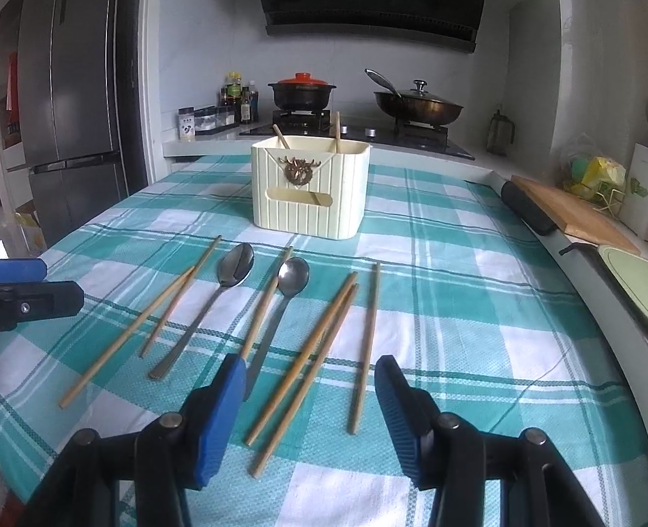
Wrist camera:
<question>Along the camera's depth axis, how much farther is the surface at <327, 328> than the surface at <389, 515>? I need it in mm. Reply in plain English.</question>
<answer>The surface at <327, 328> is more remote from the camera than the surface at <389, 515> by 147 mm.</answer>
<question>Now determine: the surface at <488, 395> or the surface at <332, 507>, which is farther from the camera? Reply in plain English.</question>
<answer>Depth comparison of the surface at <488, 395> and the surface at <332, 507>: the farther is the surface at <488, 395>.</answer>
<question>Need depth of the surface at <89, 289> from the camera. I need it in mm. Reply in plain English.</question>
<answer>The distance between the lens and the surface at <89, 289> is 307 mm.</answer>
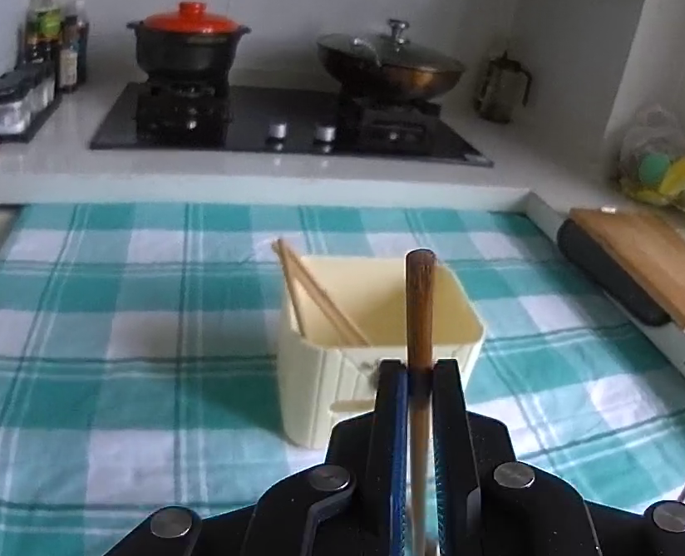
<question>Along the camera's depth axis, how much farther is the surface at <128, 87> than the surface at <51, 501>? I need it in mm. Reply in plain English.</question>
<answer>The surface at <128, 87> is more remote from the camera than the surface at <51, 501> by 706 mm.</answer>
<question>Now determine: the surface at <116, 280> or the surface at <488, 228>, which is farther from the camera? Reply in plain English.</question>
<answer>Depth comparison of the surface at <116, 280> and the surface at <488, 228>: the farther is the surface at <488, 228>.</answer>
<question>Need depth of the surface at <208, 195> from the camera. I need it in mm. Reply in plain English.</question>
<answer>The distance between the lens and the surface at <208, 195> is 762 mm.</answer>
